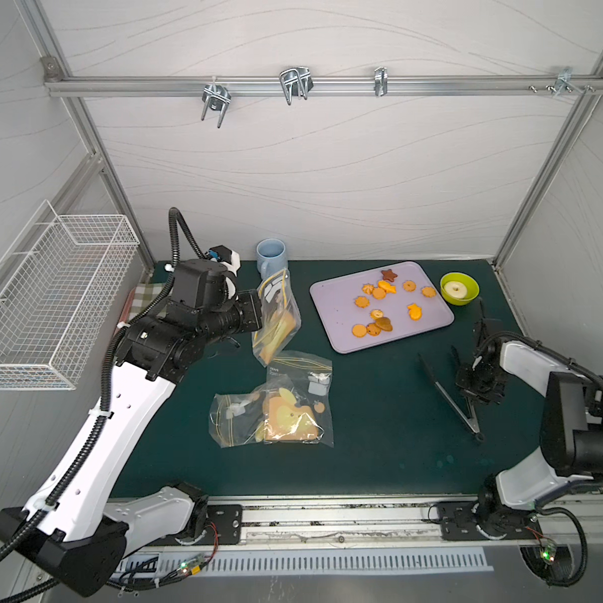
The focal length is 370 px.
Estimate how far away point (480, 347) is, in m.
0.737
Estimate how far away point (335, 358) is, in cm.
100.9
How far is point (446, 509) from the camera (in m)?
0.769
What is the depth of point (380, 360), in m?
1.002
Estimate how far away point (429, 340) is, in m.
1.030
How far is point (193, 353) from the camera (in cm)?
46.3
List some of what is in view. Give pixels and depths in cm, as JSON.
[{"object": "clear zip bag with duck", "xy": [276, 412], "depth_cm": 86.1}]
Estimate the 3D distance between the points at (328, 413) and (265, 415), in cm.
15.6
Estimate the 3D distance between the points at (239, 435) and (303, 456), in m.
0.152
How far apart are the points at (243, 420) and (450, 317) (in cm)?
65.8
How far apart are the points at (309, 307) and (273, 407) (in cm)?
36.2
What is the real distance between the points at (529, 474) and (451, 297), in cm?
61.2
